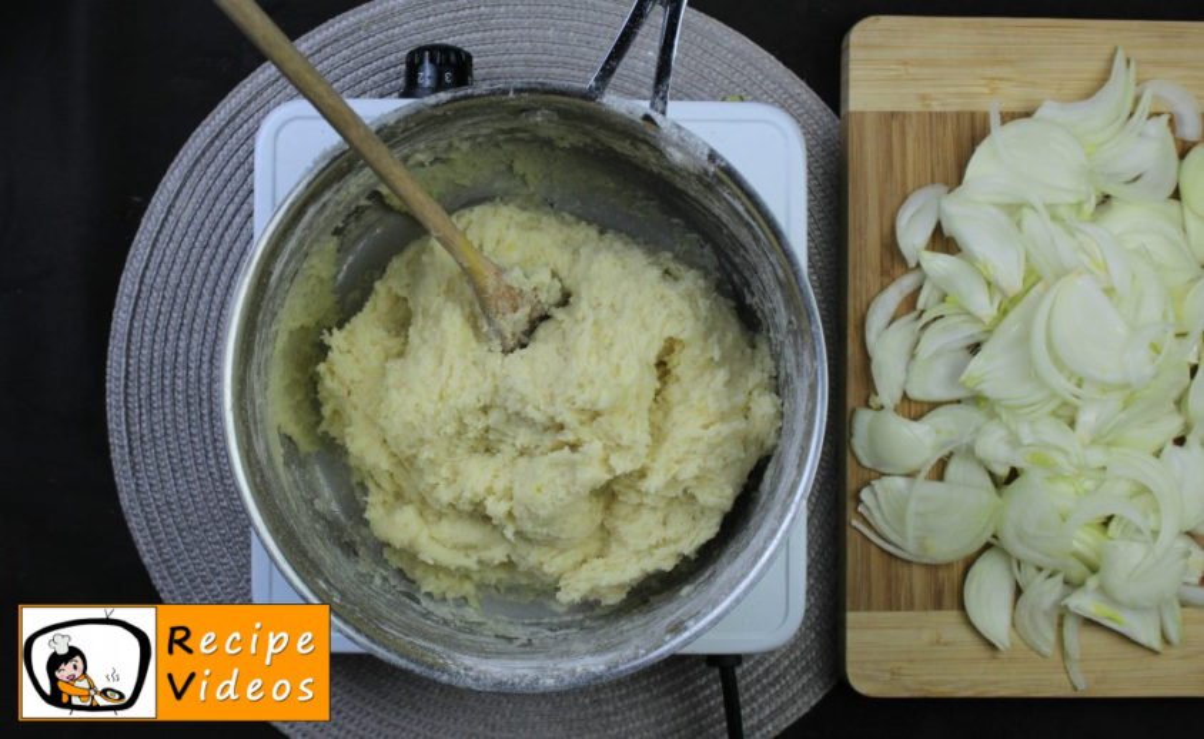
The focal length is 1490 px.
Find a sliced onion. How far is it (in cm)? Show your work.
Location: (992, 597)
Endpoints: (989, 548), (997, 648)
Span in pixels = √((997 − 989)² + (648 − 548)²) = 100 px
Real span ≈ 4.2 cm
Distance = focal length × real span ÷ span in pixels = 1490 × 4.2 ÷ 100 = 62.6 cm
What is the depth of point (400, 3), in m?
0.640
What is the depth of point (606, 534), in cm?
56.7
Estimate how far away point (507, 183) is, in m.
0.579
